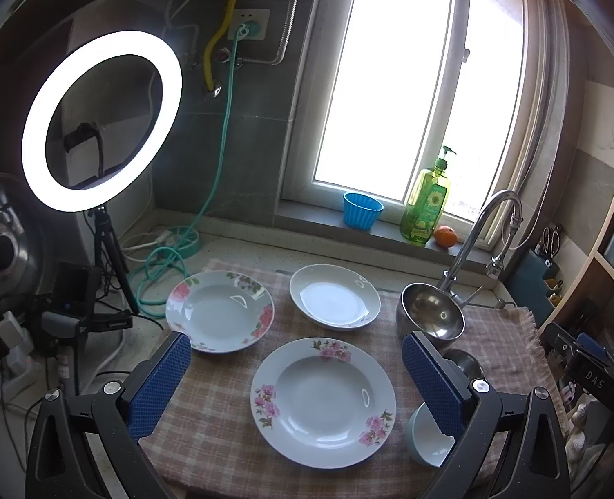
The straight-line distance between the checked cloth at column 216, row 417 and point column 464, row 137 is 931 millimeters.
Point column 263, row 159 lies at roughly 558 millimeters from the camera.
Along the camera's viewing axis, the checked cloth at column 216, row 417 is 257 millimeters out.
